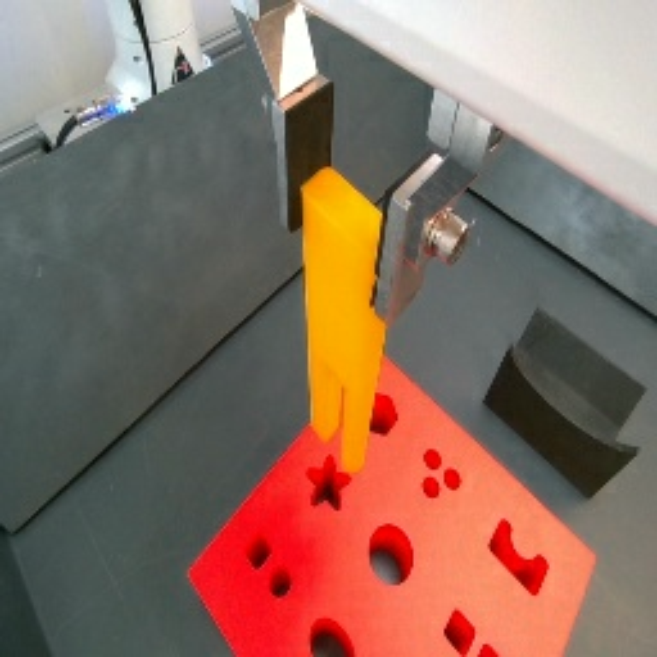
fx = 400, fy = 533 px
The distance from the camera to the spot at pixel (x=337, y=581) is 30.6 cm.
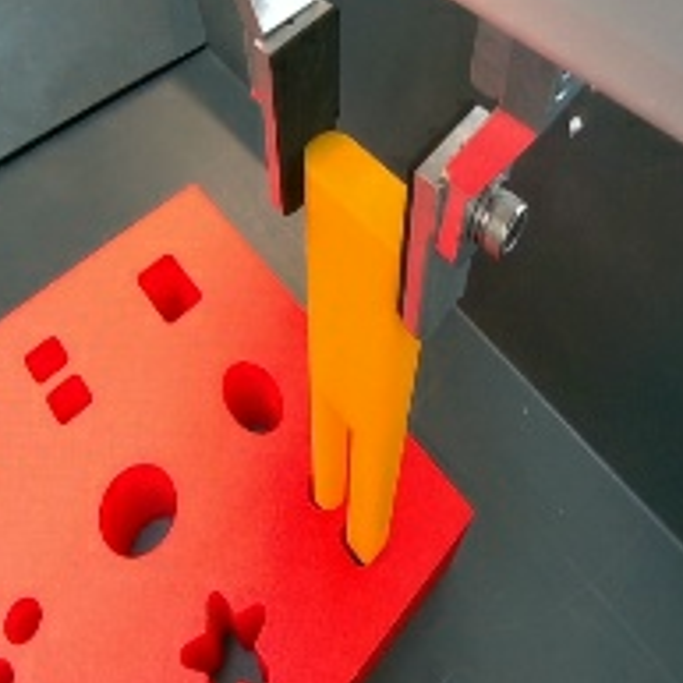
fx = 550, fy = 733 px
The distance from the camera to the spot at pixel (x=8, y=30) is 41.9 cm.
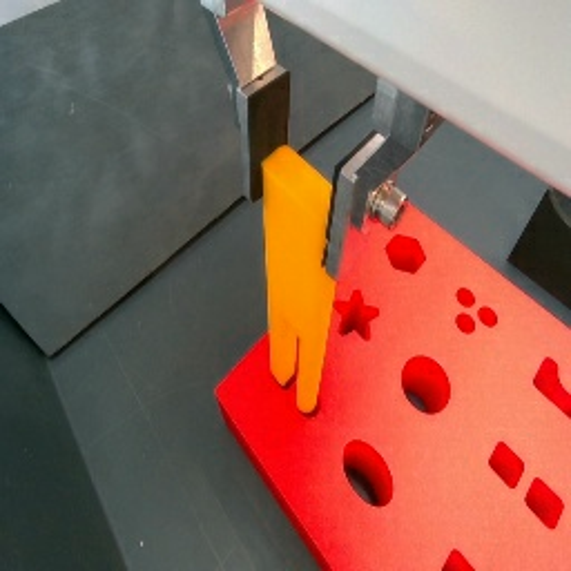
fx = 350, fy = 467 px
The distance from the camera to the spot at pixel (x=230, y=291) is 36.6 cm.
